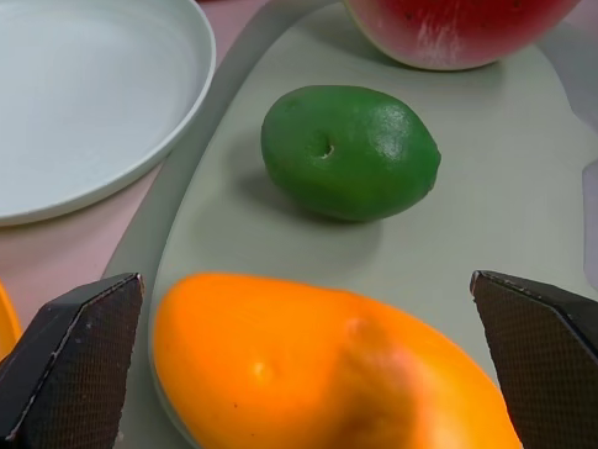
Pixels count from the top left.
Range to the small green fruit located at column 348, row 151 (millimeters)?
That's 165 mm.
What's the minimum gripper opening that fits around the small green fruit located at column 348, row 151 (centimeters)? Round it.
Just about 6 cm.
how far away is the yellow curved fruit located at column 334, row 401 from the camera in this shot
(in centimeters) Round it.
The yellow curved fruit located at column 334, row 401 sits about 11 cm away.
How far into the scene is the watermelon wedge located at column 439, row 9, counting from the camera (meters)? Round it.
About 0.23 m from the camera.
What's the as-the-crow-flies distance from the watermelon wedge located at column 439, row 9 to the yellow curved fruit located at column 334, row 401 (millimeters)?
My estimate is 201 mm.
